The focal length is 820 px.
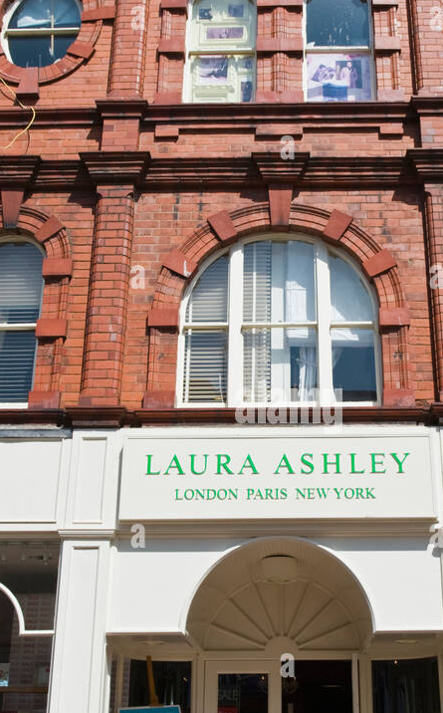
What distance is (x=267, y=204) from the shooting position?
32.2ft

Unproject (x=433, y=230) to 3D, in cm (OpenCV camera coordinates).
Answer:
(239, -141, 933)

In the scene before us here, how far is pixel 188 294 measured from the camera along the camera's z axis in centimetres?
964

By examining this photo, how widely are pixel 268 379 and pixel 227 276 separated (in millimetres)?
1362

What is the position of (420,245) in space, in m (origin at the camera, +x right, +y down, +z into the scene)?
(2.27, -1.25, 9.40)

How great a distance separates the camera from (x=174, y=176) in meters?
10.0

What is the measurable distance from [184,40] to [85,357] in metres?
4.53

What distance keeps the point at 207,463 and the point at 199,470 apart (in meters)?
0.11

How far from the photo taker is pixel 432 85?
10.2 metres

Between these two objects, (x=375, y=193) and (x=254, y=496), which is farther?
(x=375, y=193)

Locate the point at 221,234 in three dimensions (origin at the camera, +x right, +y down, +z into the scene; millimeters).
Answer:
(13, -1374, 9669)

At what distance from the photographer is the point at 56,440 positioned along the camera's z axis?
8.66 meters

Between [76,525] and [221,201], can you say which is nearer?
[76,525]

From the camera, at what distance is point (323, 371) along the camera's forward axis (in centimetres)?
908

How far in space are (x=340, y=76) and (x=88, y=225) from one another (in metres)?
3.75

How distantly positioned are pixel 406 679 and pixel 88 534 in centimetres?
385

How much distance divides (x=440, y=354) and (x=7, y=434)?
464cm

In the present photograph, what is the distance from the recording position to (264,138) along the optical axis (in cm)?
1024

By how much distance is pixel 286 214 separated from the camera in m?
9.68

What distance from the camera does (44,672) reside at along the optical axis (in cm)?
794
